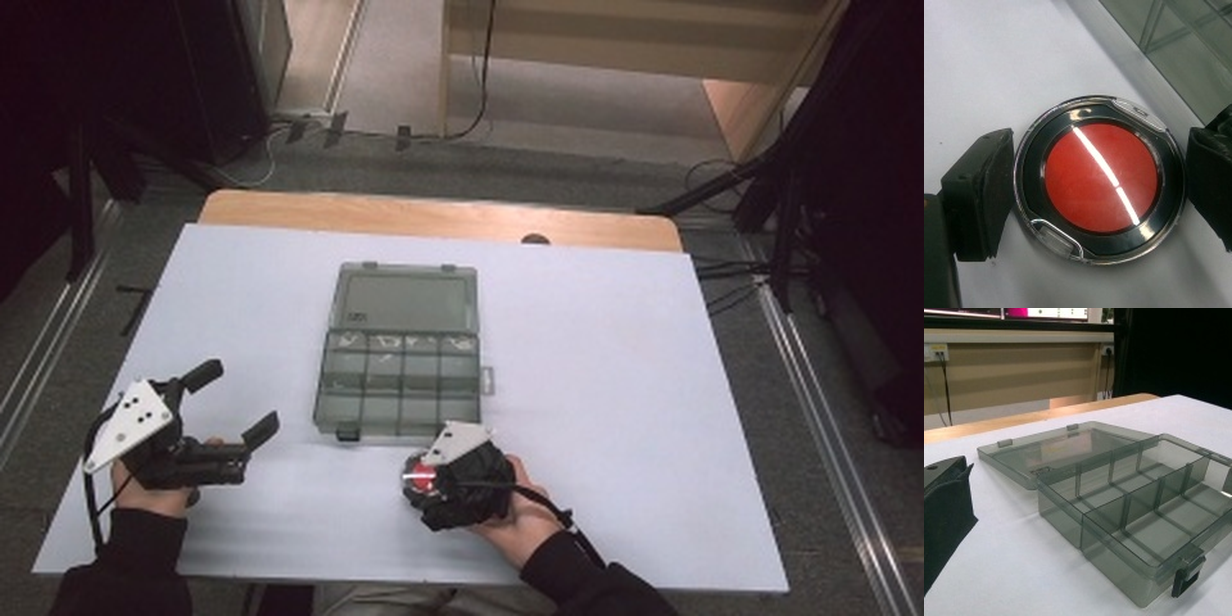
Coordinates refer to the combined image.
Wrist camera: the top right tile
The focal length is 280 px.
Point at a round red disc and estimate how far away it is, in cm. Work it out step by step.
Position in the image: (1101, 176)
Edge pixels: (1045, 177), (1156, 177)
Size in the image = 1156 − 1045 = 111 px
Real size ≈ 3.7 cm
Depth = focal length × real size / size in the image = 280 × 3.7 / 111 = 9.3 cm
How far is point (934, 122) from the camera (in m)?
0.11
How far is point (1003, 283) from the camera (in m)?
0.09
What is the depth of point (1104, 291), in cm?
9.2
